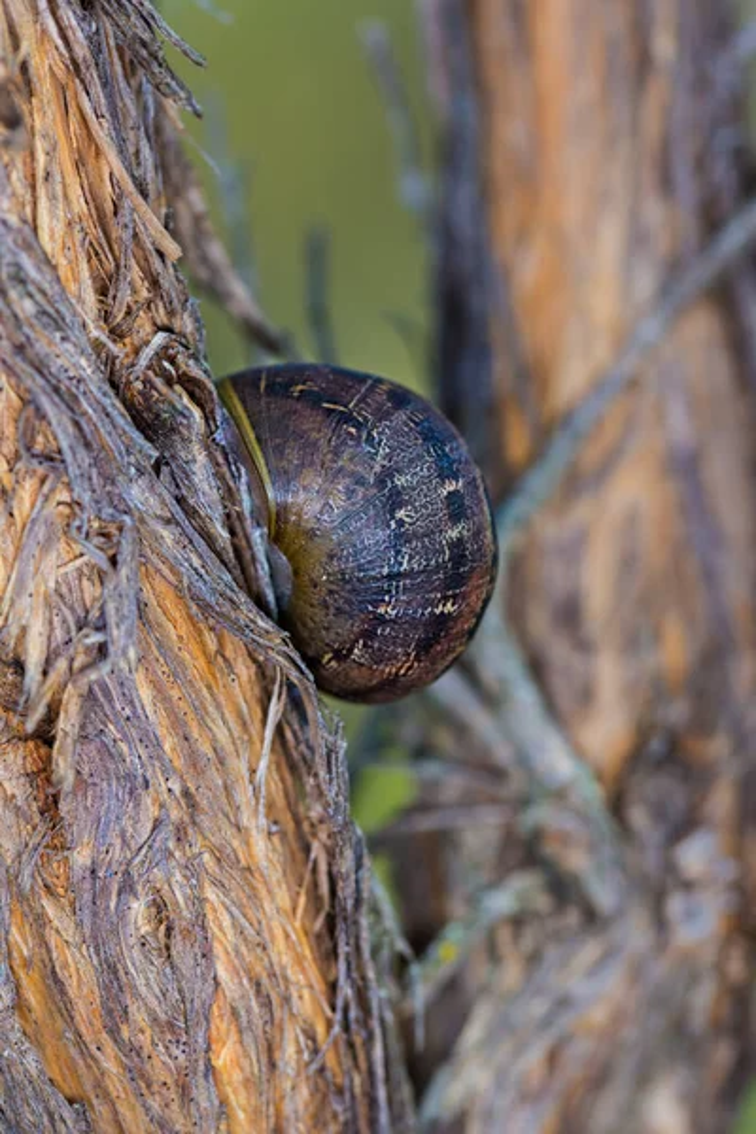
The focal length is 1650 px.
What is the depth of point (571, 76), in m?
0.201
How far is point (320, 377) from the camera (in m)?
0.146
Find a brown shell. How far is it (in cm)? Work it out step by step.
Location: (369, 528)
Endpoints: (320, 369), (418, 687)
Span in pixels = √((418 - 320)² + (687 - 369)²) = 333 px
Actual span ≈ 2.9 cm
Depth = focal length · actual span / span in pixels = 1650 · 2.9 / 333 = 14.4 cm
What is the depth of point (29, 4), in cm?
12.9
